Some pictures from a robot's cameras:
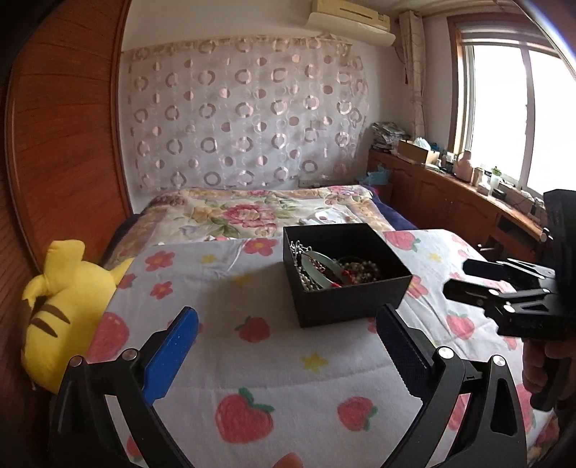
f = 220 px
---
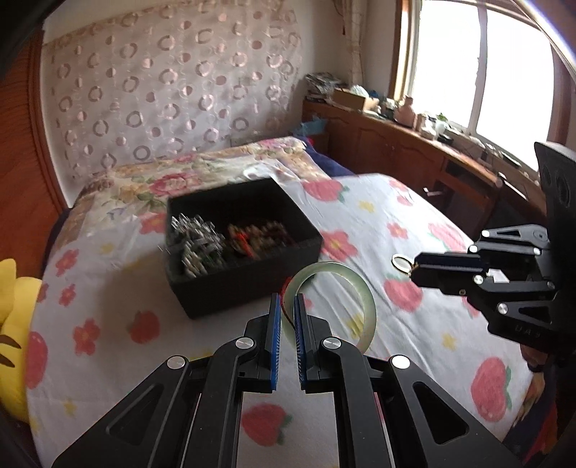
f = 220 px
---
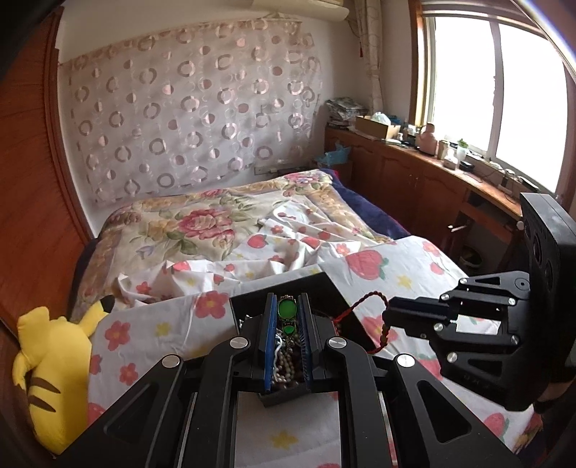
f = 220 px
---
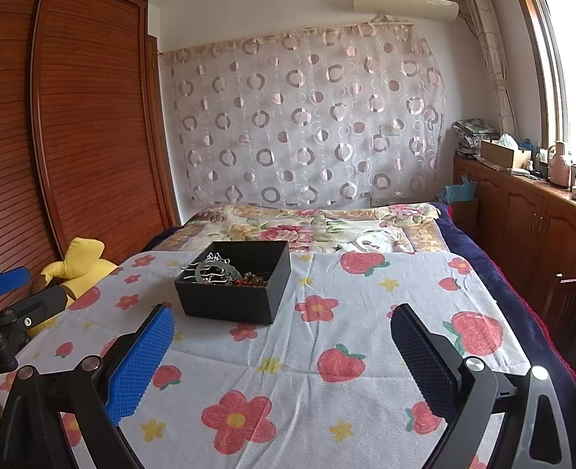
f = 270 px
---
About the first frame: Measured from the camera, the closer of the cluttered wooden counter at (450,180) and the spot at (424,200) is the cluttered wooden counter at (450,180).
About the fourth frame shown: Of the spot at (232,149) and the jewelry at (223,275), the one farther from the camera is the spot at (232,149).
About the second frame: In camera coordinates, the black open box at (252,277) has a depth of 173 millimeters.
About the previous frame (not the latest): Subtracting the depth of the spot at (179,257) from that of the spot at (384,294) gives -459 millimeters.
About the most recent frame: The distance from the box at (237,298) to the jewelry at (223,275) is 95 millimeters.
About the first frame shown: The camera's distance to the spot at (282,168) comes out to 2014 millimeters.
